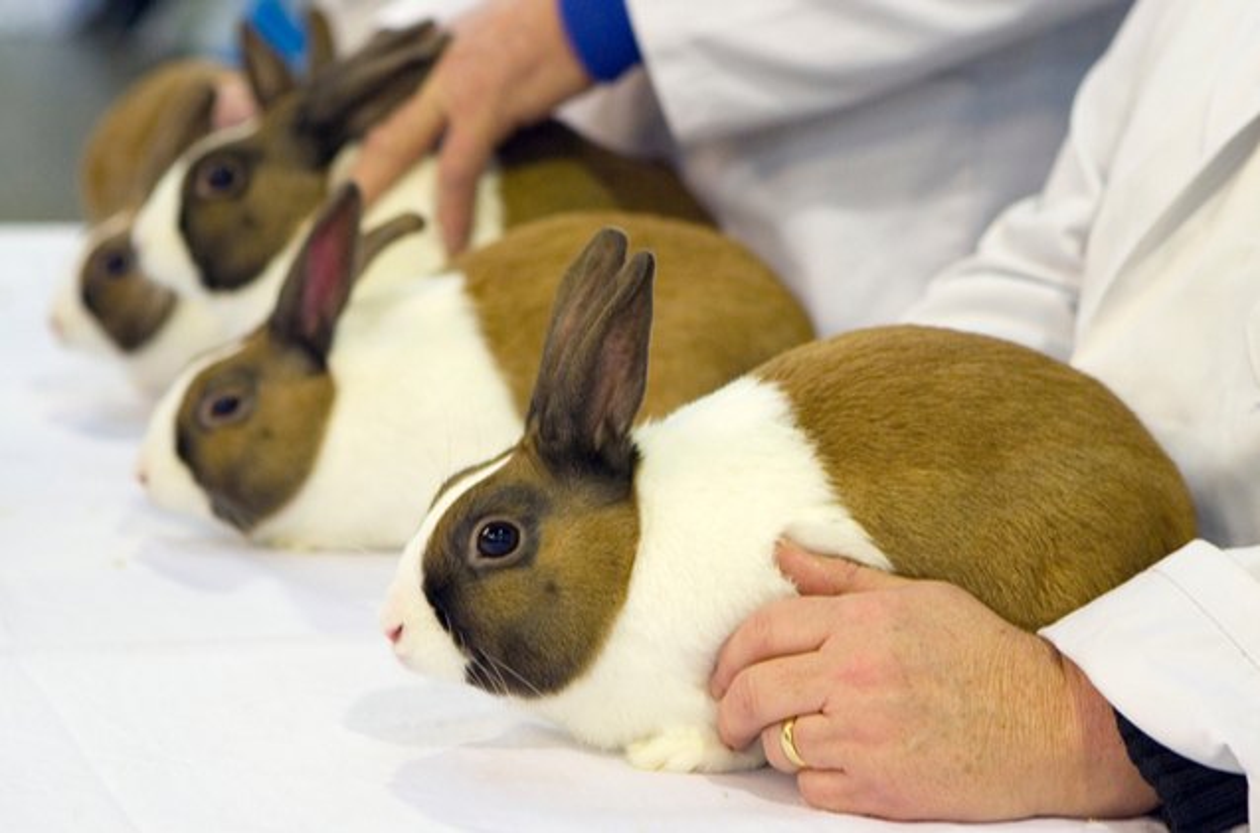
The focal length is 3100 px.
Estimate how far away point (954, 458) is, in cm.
111.5
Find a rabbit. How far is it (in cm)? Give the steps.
Pixel: (744, 473)
Edges: (388, 592), (1148, 438)
Apparent size = sqrt((1148 - 388)^2 + (592 - 438)^2) = 775 px
Actual size ≈ 28.0 cm
Depth = focal length * actual size / apparent size = 3100 * 28.0 / 775 = 112.0 cm
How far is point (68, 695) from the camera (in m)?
1.183
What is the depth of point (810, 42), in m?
1.488
